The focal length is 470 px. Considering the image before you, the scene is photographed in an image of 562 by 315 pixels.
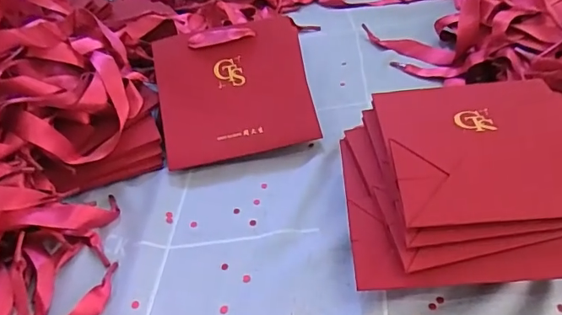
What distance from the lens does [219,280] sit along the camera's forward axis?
34.5 centimetres

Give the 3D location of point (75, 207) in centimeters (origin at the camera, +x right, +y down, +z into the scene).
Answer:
(-16.6, 4.1, 38.4)

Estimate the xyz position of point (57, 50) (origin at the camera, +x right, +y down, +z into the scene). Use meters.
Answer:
(-0.205, -0.099, 0.436)

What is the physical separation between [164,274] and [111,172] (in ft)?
0.415

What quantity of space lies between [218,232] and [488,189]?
0.202 m

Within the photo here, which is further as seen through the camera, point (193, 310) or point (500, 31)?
point (500, 31)

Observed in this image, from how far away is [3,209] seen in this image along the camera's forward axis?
36.9 cm

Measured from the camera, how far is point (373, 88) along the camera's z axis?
1.675ft

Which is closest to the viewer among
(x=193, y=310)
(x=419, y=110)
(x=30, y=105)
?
(x=193, y=310)

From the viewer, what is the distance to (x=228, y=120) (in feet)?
1.458

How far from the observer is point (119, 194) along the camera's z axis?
16.68 inches

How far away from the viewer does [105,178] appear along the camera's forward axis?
0.429m

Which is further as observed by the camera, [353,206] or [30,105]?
[30,105]

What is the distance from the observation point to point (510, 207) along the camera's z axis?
1.003ft

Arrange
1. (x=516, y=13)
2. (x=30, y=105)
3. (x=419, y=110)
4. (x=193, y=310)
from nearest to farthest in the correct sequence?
(x=193, y=310) → (x=419, y=110) → (x=30, y=105) → (x=516, y=13)

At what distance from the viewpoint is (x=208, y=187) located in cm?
42.1

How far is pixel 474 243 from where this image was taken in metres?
0.303

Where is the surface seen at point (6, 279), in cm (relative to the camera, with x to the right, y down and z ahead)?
(-20.0, 8.9, 34.6)

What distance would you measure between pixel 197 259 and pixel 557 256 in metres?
0.246

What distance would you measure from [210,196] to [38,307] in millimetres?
152

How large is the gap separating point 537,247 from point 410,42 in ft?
1.060

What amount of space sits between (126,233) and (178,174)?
0.234 feet

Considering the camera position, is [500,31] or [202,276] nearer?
[202,276]
